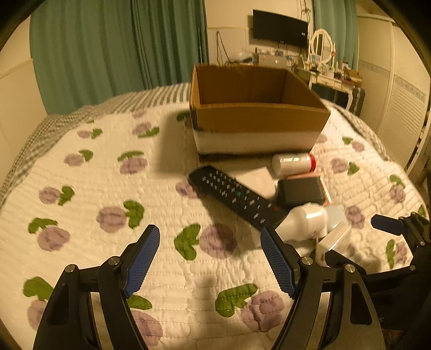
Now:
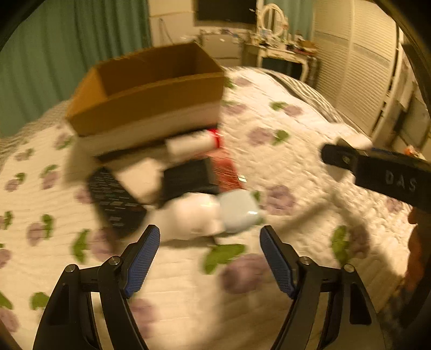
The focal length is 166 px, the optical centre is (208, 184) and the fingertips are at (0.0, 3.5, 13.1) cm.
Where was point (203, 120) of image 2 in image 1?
[304, 144]
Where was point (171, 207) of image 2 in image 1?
[298, 213]
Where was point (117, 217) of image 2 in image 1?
[257, 214]
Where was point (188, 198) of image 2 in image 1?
[311, 207]
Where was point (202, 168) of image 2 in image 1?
[315, 185]
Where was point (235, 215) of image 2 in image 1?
[334, 225]
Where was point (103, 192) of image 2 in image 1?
[228, 190]
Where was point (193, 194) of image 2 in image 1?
[313, 204]
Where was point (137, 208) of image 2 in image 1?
[276, 208]
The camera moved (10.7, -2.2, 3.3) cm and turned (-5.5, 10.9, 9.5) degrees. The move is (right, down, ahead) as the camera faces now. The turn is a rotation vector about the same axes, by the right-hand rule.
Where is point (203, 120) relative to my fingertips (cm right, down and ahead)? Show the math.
Same point in image 1: (304, 144)
Lens distortion: too large to triangulate
Depth ≈ 22.4 cm
Right of the camera ≈ -0.7 cm
Down from the camera ≈ -9.1 cm
From the fingertips = (right, down, depth) − fingertips = (-0.7, -9.1, 22.4) − (0.0, 3.5, 13.1) = (-0.7, -12.6, 9.3) cm
Would the fingertips close on that exact spot? no
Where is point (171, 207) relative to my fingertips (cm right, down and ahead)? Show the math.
Same point in image 1: (298, 213)
Lens distortion: too large to triangulate
Depth ≈ 15.4 cm
Right of the camera ≈ -3.5 cm
Down from the camera ≈ 2.3 cm
From the fingertips = (right, down, depth) − fingertips = (-3.5, 2.3, 15.4) − (0.0, 3.5, 13.1) = (-3.5, -1.2, 2.3) cm
Would the fingertips close on that exact spot? no
